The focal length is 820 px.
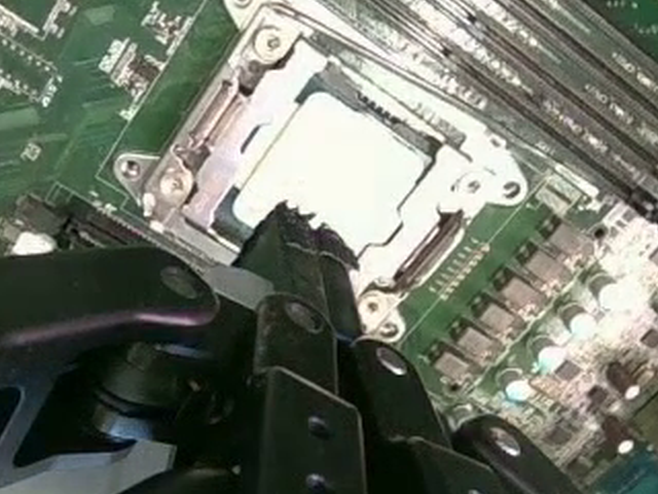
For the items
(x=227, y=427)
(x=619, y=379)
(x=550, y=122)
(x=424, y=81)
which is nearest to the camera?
(x=227, y=427)

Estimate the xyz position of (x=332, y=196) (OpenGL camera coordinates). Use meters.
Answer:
(0.000, 0.014, -0.230)

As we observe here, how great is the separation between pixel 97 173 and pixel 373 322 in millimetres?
93

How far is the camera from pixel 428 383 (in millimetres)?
268

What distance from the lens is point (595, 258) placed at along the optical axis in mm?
257

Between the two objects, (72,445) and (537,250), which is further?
(537,250)

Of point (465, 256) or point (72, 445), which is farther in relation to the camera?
point (465, 256)

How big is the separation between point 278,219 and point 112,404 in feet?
0.21

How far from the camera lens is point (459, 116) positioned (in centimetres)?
23.2

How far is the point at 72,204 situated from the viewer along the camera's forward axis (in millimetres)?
226

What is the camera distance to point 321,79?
22.0 centimetres

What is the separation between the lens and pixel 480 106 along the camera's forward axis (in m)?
0.23

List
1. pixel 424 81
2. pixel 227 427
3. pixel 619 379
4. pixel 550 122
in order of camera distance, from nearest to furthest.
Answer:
pixel 227 427
pixel 424 81
pixel 550 122
pixel 619 379

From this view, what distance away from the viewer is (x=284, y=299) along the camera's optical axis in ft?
0.40

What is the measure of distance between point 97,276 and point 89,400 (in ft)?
0.05

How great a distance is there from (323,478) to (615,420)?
0.22 metres

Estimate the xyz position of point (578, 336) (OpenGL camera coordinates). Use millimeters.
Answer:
(77, -28, -262)

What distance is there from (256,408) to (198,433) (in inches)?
0.78

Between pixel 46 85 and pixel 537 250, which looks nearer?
pixel 46 85

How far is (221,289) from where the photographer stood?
125 mm

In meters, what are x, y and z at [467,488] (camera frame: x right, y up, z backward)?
(0.016, -0.028, -0.094)

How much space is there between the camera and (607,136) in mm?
239

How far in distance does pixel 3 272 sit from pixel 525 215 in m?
0.18
